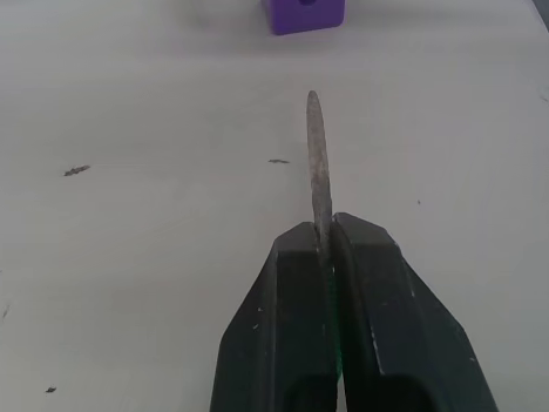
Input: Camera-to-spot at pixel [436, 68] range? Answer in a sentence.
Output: The spot at pixel [436, 68] sits about 6.4 in away.
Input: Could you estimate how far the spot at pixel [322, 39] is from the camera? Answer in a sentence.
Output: I'd estimate 6.9 in.
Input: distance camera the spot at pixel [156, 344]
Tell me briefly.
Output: Somewhere near 4.3 in.
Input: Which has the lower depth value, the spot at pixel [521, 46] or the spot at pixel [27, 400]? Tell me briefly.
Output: The spot at pixel [27, 400], by the look of it.
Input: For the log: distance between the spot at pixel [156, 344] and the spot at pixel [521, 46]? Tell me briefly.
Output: Best guess: 6.4 in.
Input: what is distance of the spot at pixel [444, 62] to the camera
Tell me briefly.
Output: About 6.5 in.
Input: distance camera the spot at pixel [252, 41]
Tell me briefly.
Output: 6.9 in or so.
